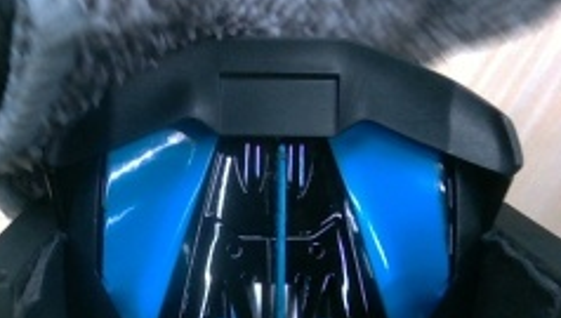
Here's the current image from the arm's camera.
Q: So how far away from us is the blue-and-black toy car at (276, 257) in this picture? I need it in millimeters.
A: ~75mm
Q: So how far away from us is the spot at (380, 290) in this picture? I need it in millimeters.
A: ~76mm
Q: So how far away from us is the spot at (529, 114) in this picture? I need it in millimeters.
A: ~268mm
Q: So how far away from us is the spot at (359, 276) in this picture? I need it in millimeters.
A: ~76mm
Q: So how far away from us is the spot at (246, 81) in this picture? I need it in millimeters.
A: ~69mm
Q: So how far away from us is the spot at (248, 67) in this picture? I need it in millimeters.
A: ~69mm
